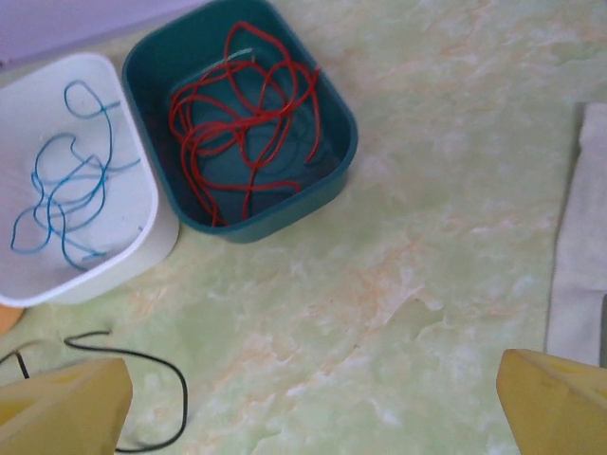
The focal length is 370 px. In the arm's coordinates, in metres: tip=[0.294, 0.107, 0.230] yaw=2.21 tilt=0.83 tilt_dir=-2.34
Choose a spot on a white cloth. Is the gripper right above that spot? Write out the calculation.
White cloth: at (579, 246)
Spot straight below the gripper: (361, 375)
Offset right in the image ≈ 0.180 m
Offset up in the image ≈ 0.092 m
Image right, in the arm's axes = (cos(yaw), sin(yaw)) = (cos(2.21), sin(2.21)) = (-0.597, 0.803)
Image up, in the arm's axes = (-sin(yaw), cos(yaw)) = (-0.803, -0.597)
Move = offset right × image right + offset up × image up = 0.180 × (-0.597, 0.803) + 0.092 × (-0.803, -0.597) = (-0.181, 0.090) m
Goal = tip + move = (0.294, 0.107) + (-0.181, 0.090) = (0.113, 0.197) m
Distance to move = √((-0.181)² + 0.090²) = 0.202 m
Lined up (within 0.02 m)? 0.202 ≥ 0.02, so no
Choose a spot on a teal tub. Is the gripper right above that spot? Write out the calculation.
Teal tub: at (285, 223)
Spot straight below the gripper: (361, 375)
Offset right in the image ≈ -0.055 m
Offset up in the image ≈ 0.123 m
Image right, in the arm's axes = (cos(yaw), sin(yaw)) = (cos(2.21), sin(2.21)) = (-0.597, 0.803)
Image up, in the arm's axes = (-sin(yaw), cos(yaw)) = (-0.803, -0.597)
Move = offset right × image right + offset up × image up = -0.055 × (-0.597, 0.803) + 0.123 × (-0.803, -0.597) = (-0.066, -0.118) m
Goal = tip + move = (0.294, 0.107) + (-0.066, -0.118) = (0.228, -0.011) m
Distance to move = √((-0.066)² + (-0.118)²) = 0.135 m
Lined up (within 0.02 m)? 0.135 ≥ 0.02, so no
